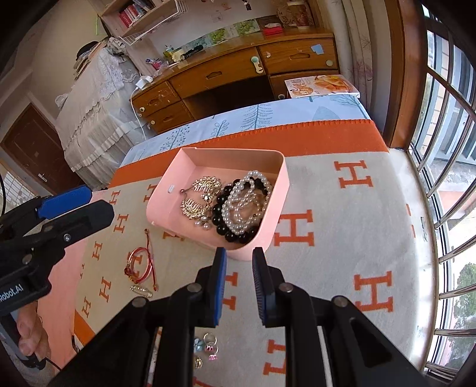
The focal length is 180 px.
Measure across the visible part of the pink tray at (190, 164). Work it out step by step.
Actual span ~ 13.4 cm
Opposite edges: (202, 244), (234, 149)
Apparent span = sqrt((234 - 202)**2 + (244 - 149)**2) = 100 px
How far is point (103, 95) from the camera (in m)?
0.833
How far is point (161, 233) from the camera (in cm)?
27.4
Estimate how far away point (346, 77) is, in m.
0.555
